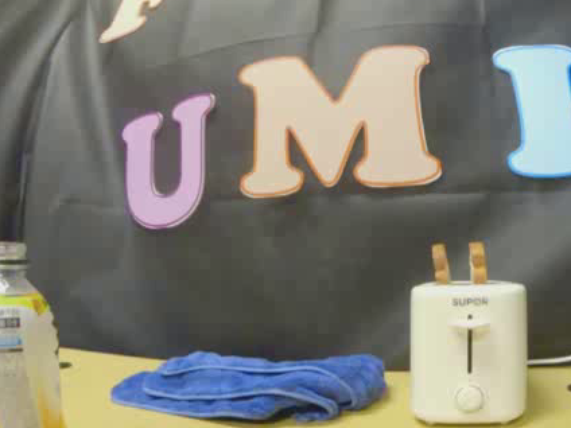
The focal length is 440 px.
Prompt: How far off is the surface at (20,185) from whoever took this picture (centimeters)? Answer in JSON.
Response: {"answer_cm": 105.3}

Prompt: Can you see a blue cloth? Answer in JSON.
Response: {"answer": true}

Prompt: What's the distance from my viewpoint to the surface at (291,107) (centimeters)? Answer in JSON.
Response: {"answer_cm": 83.5}

